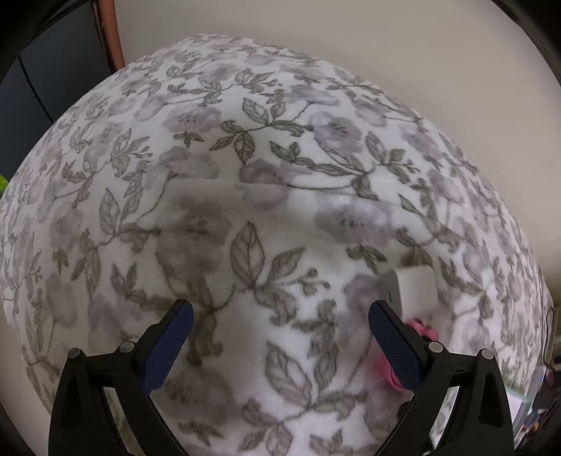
How far does point (244, 58) lie from the point of view of this shot? (in centimetres) Just the number.

27.0

what is distance of point (343, 339) to the camera
(in centimetres) Just the number.

14.1

Given point (274, 234) and point (304, 364), return the one closer to the camera.

point (304, 364)

Estimate the distance that separates point (272, 300) and point (343, 339). (in centimetres) Just the number.

6.0

please estimate depth for point (217, 363)
(in centimetres) Just the number.

12.7

Depth of point (352, 378) from the viewer? (in centimetres) Just the number.

13.1

What distance is point (272, 300) from the camera at? (in centimetres) Just the number.

14.6

how far between point (217, 363) and point (274, 234)
(in centimetres) Just the number.

10.4

